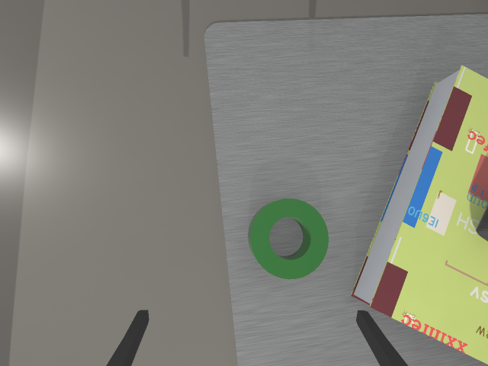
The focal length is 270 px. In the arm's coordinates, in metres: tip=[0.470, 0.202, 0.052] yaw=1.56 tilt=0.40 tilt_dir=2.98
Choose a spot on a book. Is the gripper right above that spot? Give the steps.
Book: pixel (438, 223)
Where the gripper would land: (237, 272)
Offset right in the image ≈ 0.150 m
Offset up in the image ≈ 0.042 m
Image right, in the arm's axes = (cos(yaw), sin(yaw)) = (cos(1.56), sin(1.56)) = (0.011, 1.000)
Image up, in the arm's axes = (-sin(yaw), cos(yaw)) = (-1.000, 0.011)
Move = offset right · image right + offset up · image up = 0.150 · (0.011, 1.000) + 0.042 · (-1.000, 0.011) = (-0.040, 0.150) m
Target = tip + move = (0.470, 0.202) + (-0.040, 0.150) = (0.430, 0.352) m
Length of the move = √((-0.040)² + 0.150²) = 0.155 m
Lined up (within 0.02 m)? 0.155 ≥ 0.02, so no
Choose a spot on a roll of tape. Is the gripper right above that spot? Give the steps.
Roll of tape: pixel (309, 245)
Where the gripper would land: (237, 272)
Offset right in the image ≈ 0.053 m
Offset up in the image ≈ 0.024 m
Image right, in the arm's axes = (cos(yaw), sin(yaw)) = (cos(1.56), sin(1.56)) = (0.011, 1.000)
Image up, in the arm's axes = (-sin(yaw), cos(yaw)) = (-1.000, 0.011)
Move = offset right · image right + offset up · image up = 0.053 · (0.011, 1.000) + 0.024 · (-1.000, 0.011) = (-0.023, 0.053) m
Target = tip + move = (0.470, 0.202) + (-0.023, 0.053) = (0.447, 0.255) m
Length of the move = √((-0.023)² + 0.053²) = 0.058 m
Lined up (within 0.02 m)? 0.058 ≥ 0.02, so no
